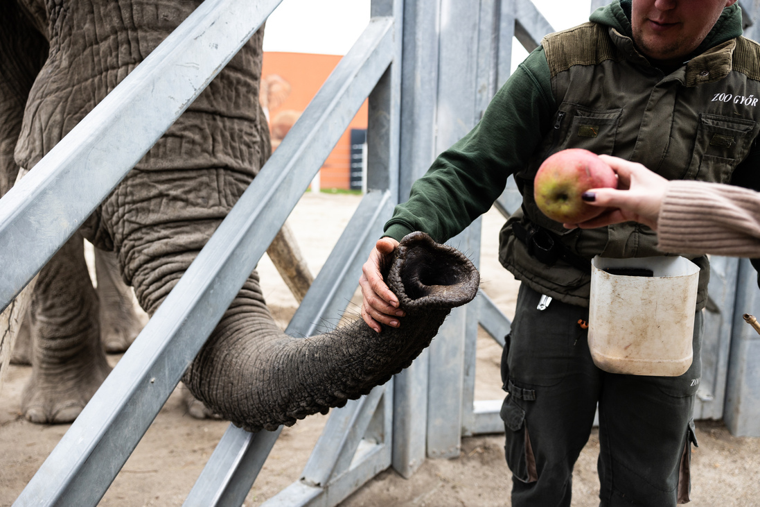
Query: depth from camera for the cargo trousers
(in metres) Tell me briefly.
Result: Estimated at 2.04 meters.
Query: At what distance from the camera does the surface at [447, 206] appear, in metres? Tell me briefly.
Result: Depth: 1.79 meters.
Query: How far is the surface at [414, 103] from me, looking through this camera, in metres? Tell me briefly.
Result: Looks like 2.55 meters.
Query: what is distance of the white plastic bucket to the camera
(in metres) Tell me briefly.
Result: Close to 1.79 meters.
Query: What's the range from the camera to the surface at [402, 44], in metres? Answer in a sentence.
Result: It's 2.51 meters away.
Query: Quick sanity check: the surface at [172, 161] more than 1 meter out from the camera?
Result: Yep
